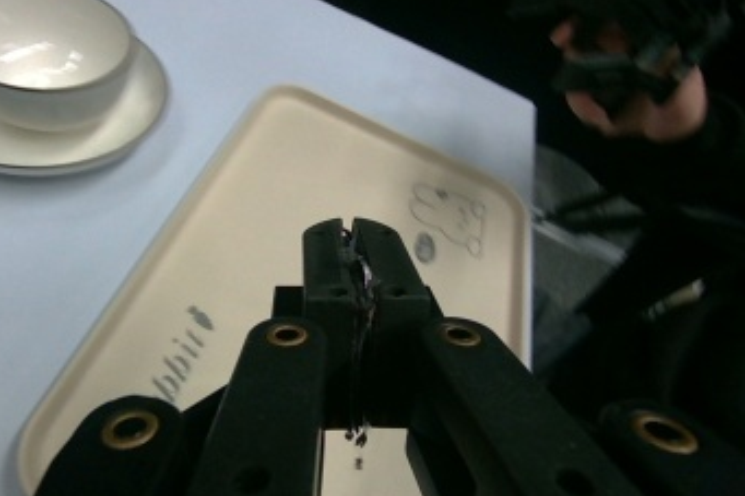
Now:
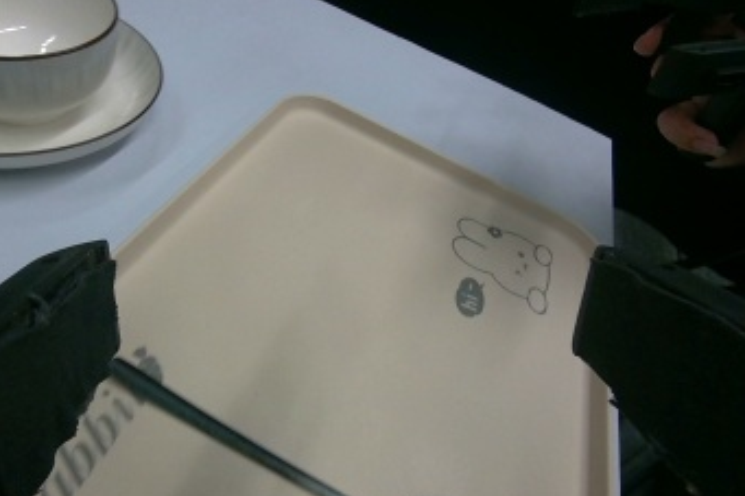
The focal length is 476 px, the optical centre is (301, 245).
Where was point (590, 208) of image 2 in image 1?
[516, 169]
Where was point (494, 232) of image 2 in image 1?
[441, 194]
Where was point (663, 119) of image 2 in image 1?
[569, 94]
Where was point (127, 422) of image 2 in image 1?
[195, 359]
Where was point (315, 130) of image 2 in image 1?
[294, 115]
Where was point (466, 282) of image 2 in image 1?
[421, 236]
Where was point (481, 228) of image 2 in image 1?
[431, 191]
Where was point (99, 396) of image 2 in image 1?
[170, 342]
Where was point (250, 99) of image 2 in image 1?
[235, 90]
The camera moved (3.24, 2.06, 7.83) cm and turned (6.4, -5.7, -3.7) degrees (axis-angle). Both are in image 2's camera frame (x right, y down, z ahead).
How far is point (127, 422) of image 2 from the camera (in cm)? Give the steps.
In image 1: (195, 359)
Lens distortion: small
Without the rotation = (195, 359) rotated by (-6.4, 5.7, 3.7) degrees = (232, 409)
Parallax in x = 232 - 127 = 105 px
Pixels from centre = 232 - 301 = -69 px
Depth = (focal length · move right - pixels from centre · move ahead) / parallax = (476 · 3.24 - (-69) · 7.83) / 105 = (1542.24 - (-540.27)) / 105 = 2082.51 / 105 = 19.8 cm
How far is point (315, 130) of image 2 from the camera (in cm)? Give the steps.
In image 1: (294, 115)
Lens distortion: small
Without the rotation = (294, 115) rotated by (-6.4, 5.7, 3.7) degrees = (348, 172)
Parallax in y = 172 - 130 = 42 px
Pixels from centre = 172 - 245 = -73 px
Depth = (focal length · move down - pixels from centre · move ahead) / parallax = (476 · 2.06 - (-73) · 7.83) / 42 = (980.56 - (-571.59)) / 42 = 1552.15 / 42 = 37.0 cm
